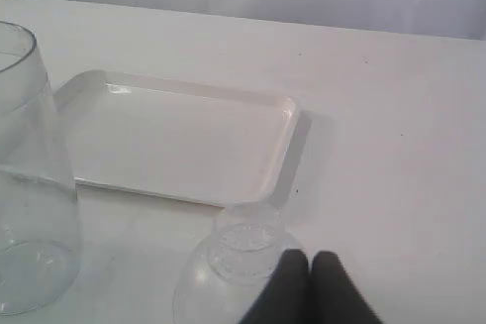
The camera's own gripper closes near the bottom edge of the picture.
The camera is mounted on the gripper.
the measuring cup located at column 19, row 181/the tray located at column 178, row 136 closer to jaws:
the measuring cup
